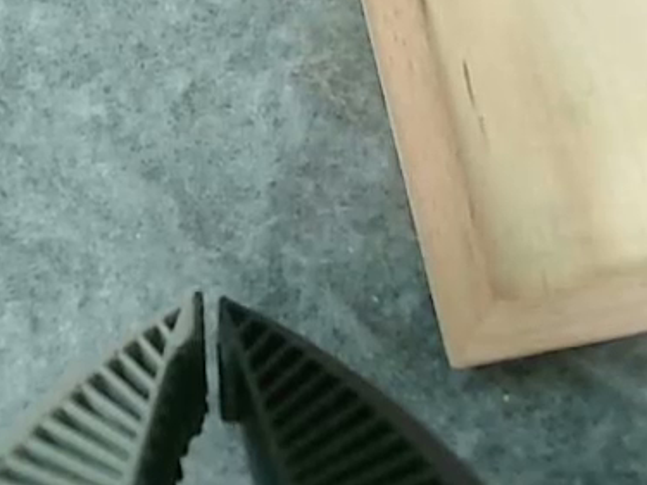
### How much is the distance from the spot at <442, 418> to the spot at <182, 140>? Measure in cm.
6.9 cm

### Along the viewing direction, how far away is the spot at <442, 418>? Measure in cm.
13.4 cm

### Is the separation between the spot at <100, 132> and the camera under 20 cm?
yes

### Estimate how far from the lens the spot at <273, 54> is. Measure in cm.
14.7 cm

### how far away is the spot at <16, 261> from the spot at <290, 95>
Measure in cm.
6.0 cm

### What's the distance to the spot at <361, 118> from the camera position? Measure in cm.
14.4 cm

